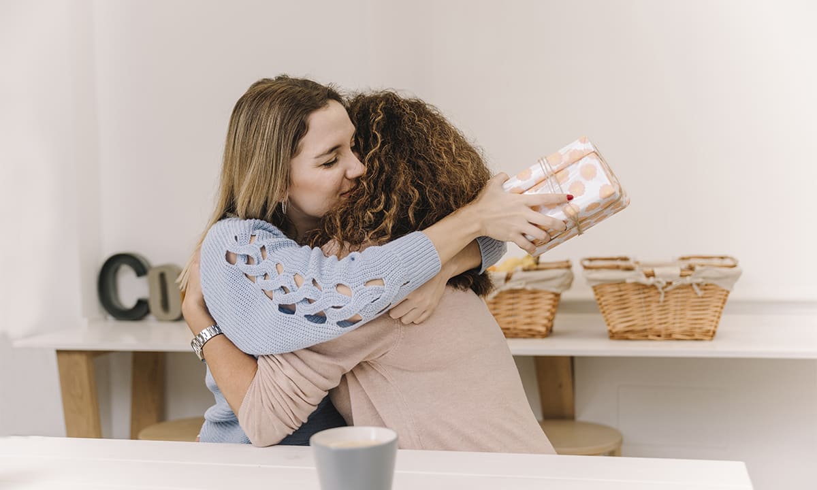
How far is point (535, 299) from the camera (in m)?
2.14
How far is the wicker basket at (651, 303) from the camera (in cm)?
204.9
